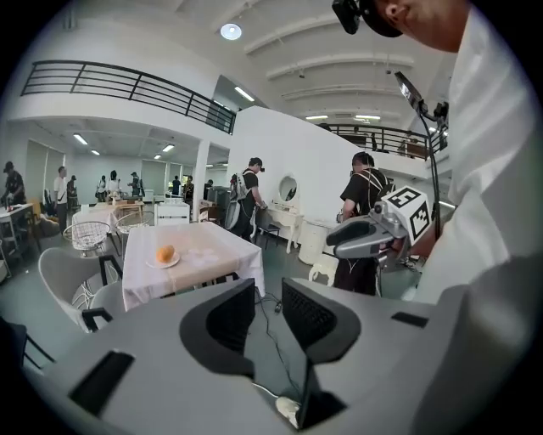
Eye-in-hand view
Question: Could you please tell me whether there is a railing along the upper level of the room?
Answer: Yes, a dark railing runs along the upper level.

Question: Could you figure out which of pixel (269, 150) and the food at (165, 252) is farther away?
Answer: Pixel (269, 150), it's more distant.

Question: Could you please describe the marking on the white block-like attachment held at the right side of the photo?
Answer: It has bold black-and-white square patterns that look like tracking markers.

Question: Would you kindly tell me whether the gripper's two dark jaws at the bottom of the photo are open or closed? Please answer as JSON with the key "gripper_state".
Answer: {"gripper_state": "open"}

